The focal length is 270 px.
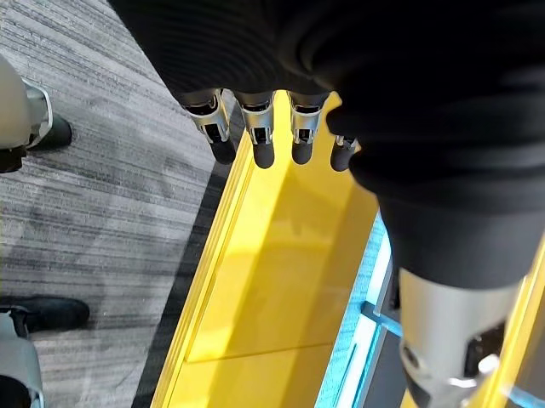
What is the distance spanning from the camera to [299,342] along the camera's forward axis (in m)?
0.58

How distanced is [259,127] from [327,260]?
48.8 centimetres

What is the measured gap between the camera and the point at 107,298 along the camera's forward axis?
53.4 cm

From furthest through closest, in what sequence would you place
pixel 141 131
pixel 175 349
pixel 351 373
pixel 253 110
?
pixel 351 373 → pixel 141 131 → pixel 175 349 → pixel 253 110

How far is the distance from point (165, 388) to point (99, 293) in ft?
0.80

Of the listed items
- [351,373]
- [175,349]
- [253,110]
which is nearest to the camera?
[253,110]

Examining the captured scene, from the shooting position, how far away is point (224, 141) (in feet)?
0.50

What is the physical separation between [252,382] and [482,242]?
561 millimetres

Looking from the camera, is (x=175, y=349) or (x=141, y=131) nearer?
(x=175, y=349)

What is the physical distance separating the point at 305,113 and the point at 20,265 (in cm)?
56.2

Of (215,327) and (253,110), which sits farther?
(215,327)

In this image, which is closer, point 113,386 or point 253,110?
point 253,110

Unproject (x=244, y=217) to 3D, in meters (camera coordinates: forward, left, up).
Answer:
(0.440, 0.056, 0.004)

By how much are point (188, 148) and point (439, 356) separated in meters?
0.60

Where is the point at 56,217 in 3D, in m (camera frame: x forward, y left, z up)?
(0.476, 0.395, 0.004)

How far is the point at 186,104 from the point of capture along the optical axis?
0.12 meters

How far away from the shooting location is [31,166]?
1.475 feet

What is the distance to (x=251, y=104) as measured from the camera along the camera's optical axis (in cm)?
13.3

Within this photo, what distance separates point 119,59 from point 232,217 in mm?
383

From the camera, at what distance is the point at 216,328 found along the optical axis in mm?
436

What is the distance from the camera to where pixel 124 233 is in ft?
1.75

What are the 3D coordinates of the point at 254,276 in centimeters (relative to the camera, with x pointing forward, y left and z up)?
(47.0, 4.3, -10.1)

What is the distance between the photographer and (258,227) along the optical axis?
18.12 inches
